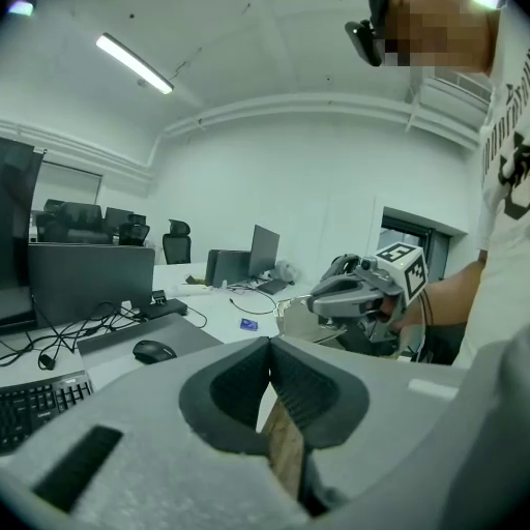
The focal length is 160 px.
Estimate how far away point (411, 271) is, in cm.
17.7
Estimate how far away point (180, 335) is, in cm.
43.0
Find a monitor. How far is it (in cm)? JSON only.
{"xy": [264, 241], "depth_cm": 124.9}
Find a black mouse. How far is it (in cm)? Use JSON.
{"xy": [149, 352], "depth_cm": 29.2}
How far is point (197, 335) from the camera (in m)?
0.46
